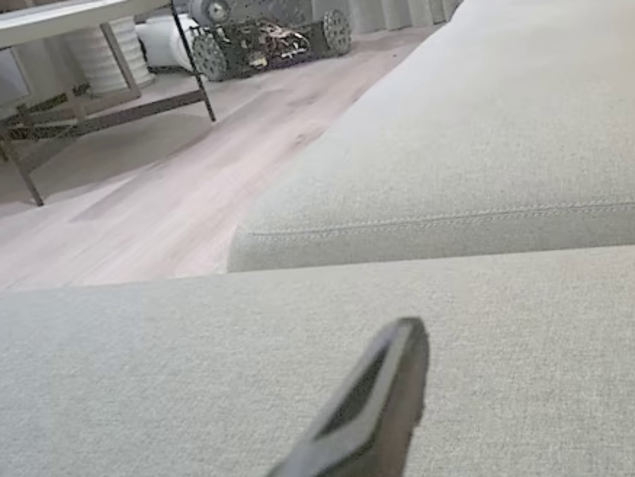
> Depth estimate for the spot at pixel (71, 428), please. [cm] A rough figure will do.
43 centimeters
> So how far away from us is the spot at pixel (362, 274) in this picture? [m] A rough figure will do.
0.53 meters
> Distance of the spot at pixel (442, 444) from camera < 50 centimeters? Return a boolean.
true
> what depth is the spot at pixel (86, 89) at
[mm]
3793 millimeters
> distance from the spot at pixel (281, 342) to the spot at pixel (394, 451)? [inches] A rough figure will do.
14 inches
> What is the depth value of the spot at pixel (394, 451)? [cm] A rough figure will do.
9 centimeters
